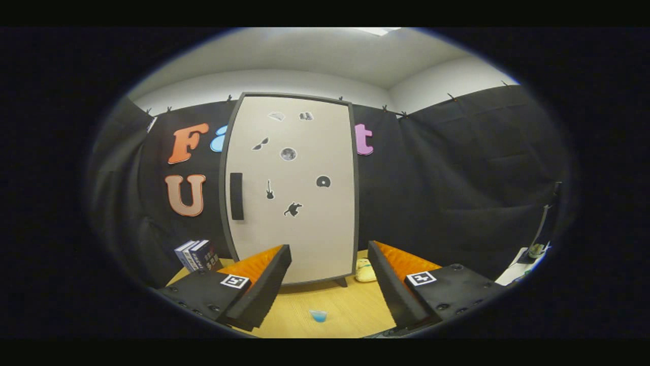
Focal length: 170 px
Q: What distance is the wooden table seen at (350, 305) from the camera at?
(A) 31.3 cm (B) 44.6 cm (C) 21.9 cm (D) 63.6 cm
A: B
Q: how far between the wooden table seen at (350, 305) and the spot at (374, 165)
(A) 104.0 cm (B) 174.7 cm (C) 293.5 cm (D) 61.9 cm
A: A
Q: Could you tell me how far apart the spot at (428, 182) and the spot at (402, 183) really are?
(A) 40.2 cm (B) 23.2 cm (C) 69.7 cm
A: B
Q: Please determine how far apart the spot at (256, 107) and the spot at (378, 202) are.
(A) 59.0 cm (B) 105.1 cm
A: B
